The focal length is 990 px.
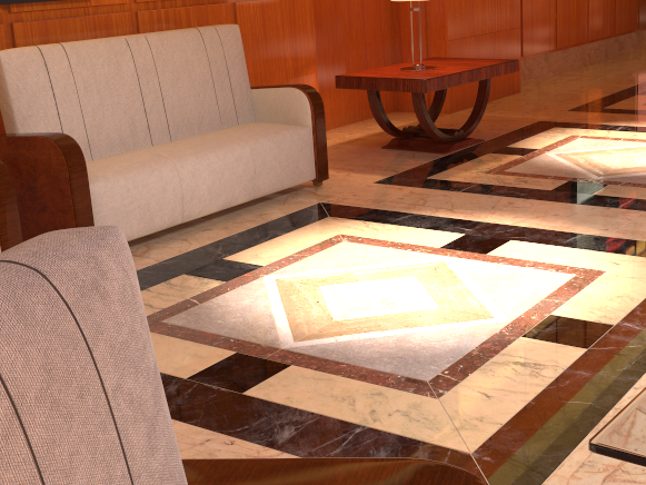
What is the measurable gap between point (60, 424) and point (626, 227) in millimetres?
3875

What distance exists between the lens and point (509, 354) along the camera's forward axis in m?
3.20

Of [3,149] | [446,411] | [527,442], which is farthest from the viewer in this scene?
[3,149]

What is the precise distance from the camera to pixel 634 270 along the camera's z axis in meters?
3.92

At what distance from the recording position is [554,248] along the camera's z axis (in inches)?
169

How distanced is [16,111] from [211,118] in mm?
1196

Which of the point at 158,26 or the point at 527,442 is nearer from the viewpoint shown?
the point at 527,442

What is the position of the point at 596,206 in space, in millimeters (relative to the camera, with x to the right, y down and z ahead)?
(1394, -184, 4928)

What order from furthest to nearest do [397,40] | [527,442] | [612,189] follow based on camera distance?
[397,40] > [612,189] > [527,442]

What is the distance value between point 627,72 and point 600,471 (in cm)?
831

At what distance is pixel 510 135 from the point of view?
22.9 feet

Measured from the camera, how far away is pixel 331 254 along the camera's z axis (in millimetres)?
4421

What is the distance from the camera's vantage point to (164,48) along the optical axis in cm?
526

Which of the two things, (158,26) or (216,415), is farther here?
(158,26)

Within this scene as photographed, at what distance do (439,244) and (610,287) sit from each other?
940mm

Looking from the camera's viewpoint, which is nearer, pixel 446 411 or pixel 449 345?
pixel 446 411

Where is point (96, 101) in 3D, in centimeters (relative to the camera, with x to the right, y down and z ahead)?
(-110, -69, 490)

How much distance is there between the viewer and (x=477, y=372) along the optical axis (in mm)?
3081

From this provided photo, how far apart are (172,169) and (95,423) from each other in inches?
147

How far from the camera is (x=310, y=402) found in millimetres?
2966

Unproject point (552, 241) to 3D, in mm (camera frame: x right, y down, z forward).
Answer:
(1033, -2, 4380)

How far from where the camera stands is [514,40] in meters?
8.82

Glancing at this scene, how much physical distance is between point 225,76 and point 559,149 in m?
2.27
